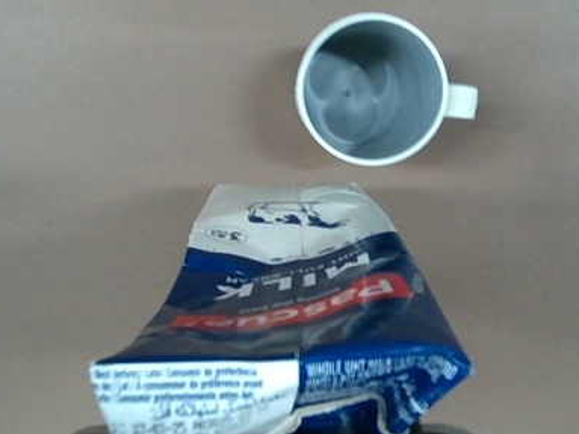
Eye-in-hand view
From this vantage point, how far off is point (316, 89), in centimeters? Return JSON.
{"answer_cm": 40.3}
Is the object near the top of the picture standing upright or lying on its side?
It is standing upright, with its open top facing the camera.
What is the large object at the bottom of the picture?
A milk carton
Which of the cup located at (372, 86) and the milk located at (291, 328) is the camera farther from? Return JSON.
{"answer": "cup"}
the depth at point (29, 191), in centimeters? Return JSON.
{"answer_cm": 40.6}
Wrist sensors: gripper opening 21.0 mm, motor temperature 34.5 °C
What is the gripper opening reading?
The gripper opening reads 21.0 mm.
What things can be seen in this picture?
A white mug with a grey inside and a blue and white milk carton are on a brown surface.
